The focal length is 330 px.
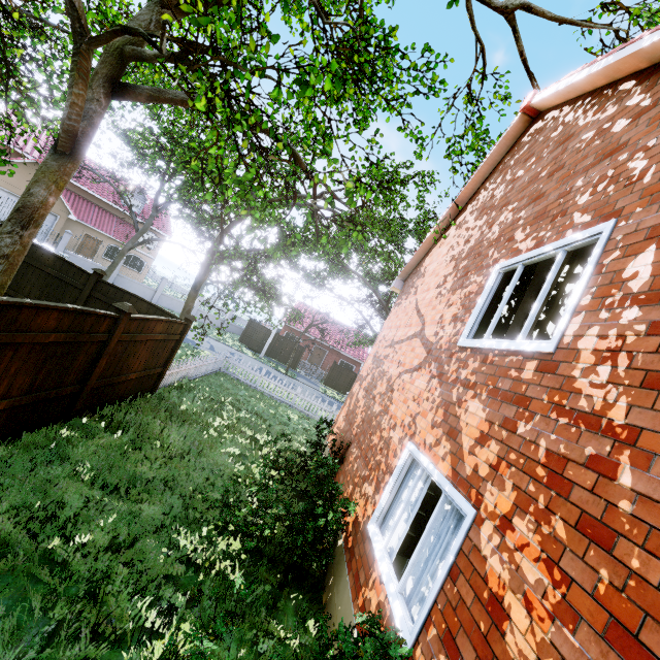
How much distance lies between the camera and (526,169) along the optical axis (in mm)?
5895

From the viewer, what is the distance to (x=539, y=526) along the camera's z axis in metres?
2.33

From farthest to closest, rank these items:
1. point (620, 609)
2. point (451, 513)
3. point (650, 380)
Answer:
point (451, 513), point (650, 380), point (620, 609)

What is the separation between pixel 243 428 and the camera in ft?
33.4

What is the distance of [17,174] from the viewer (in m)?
24.2

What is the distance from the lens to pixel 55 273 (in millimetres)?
9242

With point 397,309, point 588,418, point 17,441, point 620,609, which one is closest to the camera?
point 620,609

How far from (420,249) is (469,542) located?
890 cm

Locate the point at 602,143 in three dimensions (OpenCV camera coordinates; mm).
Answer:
(3276, -2235, 3963)

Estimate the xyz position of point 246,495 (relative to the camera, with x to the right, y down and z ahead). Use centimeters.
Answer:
(-168, 336, 670)

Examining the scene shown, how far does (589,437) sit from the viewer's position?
2.31 m

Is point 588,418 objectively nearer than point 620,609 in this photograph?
No

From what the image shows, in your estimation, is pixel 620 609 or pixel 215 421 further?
pixel 215 421

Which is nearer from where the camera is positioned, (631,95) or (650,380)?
(650,380)

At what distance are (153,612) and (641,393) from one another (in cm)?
498

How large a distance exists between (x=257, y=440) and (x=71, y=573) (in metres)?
6.53

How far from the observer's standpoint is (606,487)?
2.04 metres

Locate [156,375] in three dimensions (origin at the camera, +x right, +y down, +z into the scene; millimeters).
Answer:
(-4817, 1272, 9148)

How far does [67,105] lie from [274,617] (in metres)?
8.59

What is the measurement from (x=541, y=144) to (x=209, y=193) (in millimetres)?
5707

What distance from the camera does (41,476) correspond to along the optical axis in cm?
434

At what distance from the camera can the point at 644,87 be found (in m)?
3.73

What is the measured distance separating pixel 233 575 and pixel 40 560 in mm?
2284
